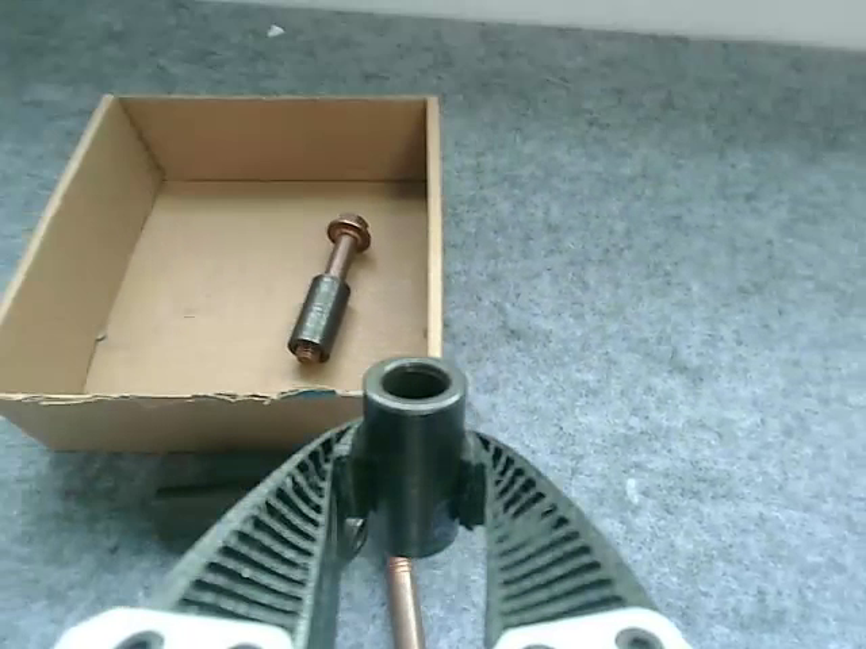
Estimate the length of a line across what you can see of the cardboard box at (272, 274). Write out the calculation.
Physical span ≈ 15.0 cm
Endpoints: (18, 273), (440, 275)
Span in the image = sqrt((440 - 18)^2 + (275 - 273)^2) = 422 px
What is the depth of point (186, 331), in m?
0.265
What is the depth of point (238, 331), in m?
0.265
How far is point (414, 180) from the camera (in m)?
0.315
